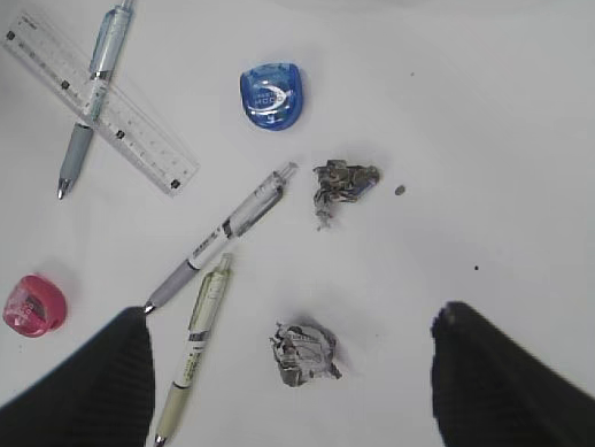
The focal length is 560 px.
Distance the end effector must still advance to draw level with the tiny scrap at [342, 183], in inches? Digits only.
8.2

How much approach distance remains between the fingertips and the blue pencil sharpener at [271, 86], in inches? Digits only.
9.5

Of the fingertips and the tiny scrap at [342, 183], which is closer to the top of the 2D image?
the tiny scrap at [342, 183]

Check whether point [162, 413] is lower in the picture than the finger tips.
yes

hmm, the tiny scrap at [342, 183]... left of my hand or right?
right

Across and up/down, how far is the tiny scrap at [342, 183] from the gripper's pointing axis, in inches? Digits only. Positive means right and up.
[1.4, -2.2]

